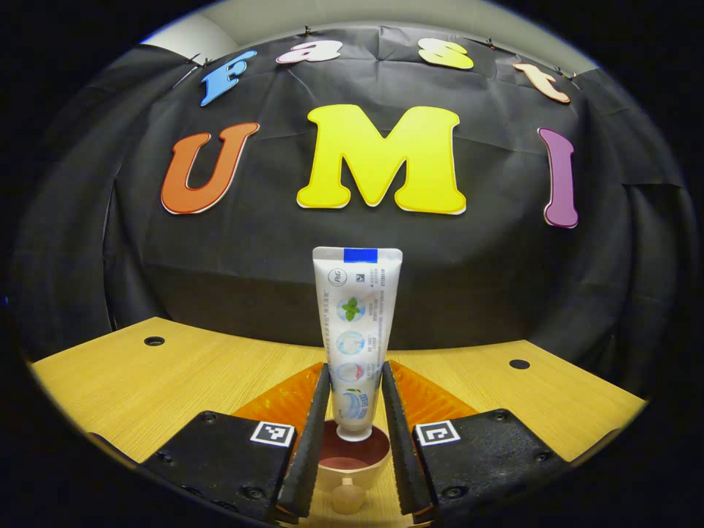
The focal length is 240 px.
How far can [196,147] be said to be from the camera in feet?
1.496

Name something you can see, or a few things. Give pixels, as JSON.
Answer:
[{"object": "cup", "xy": [351, 458]}]

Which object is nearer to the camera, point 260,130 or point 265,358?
point 265,358

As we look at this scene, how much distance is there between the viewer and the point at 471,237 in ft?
1.398

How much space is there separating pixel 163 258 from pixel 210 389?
38.4 centimetres

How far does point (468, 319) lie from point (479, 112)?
58.0cm

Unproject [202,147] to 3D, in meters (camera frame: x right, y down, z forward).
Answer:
(-0.400, -0.354, 0.458)

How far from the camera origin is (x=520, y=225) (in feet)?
1.359

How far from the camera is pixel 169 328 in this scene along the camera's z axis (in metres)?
0.416

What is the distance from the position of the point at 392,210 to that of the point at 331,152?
19.2 cm

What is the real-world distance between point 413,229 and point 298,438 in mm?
425

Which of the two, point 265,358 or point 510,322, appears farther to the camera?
point 510,322

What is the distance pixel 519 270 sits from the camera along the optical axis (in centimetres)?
43.3

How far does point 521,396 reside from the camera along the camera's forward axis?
26.0 centimetres

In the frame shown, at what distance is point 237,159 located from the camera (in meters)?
0.459

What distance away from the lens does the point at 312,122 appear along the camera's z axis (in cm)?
44.8

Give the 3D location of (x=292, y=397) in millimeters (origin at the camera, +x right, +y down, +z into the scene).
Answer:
(-30, 73, 94)
